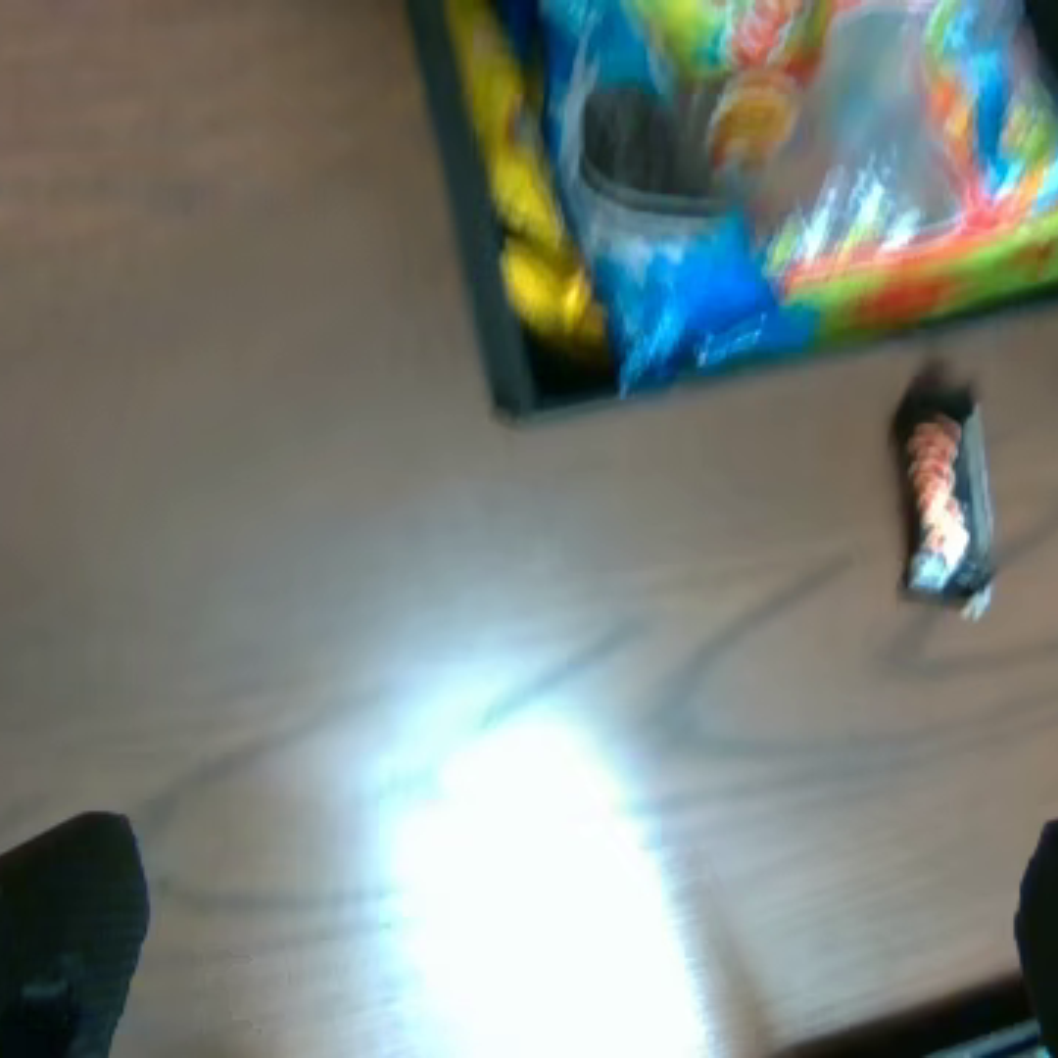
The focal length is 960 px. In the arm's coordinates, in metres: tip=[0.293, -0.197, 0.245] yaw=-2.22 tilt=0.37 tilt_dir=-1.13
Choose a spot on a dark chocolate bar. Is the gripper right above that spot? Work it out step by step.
Dark chocolate bar: pixel (936, 421)
Spot straight below the gripper: (446, 536)
Error right in the picture ~ 0.175 m
Error up in the picture ~ 0.042 m
Picture right, in the arm's axes = (cos(yaw), sin(yaw)) = (cos(-2.22), sin(-2.22)) = (-0.605, -0.797)
Picture up, in the arm's axes = (-sin(yaw), cos(yaw)) = (0.797, -0.605)
Move = error right * picture right + error up * picture up = 0.175 * (-0.605, -0.797) + 0.042 * (0.797, -0.605) = (-0.072, -0.165) m
Goal = tip + move = (0.293, -0.197) + (-0.072, -0.165) = (0.221, -0.362) m
Length of the move = sqrt((-0.072)**2 + (-0.165)**2) = 0.180 m
Lined up (within 0.02 m)? 0.180 >= 0.02, so no
